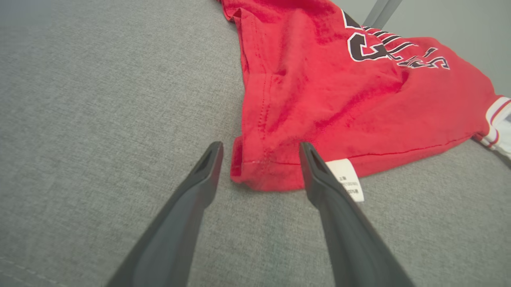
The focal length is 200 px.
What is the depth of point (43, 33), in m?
0.160
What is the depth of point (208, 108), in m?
0.149
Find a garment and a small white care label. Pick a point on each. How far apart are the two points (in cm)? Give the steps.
Garment: at (364, 92), depth ~ 17.8 cm
Small white care label: at (341, 166), depth ~ 13.8 cm
Gap in the image plane ~ 7.4 cm
Depth gap = 17.8 - 13.8 = 4.0 cm
Straight-line distance = sqrt(gap in the image plane**2 + depth gap**2) = sqrt(7.4**2 + 4.0**2) = 8.4 cm
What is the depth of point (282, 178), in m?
0.127
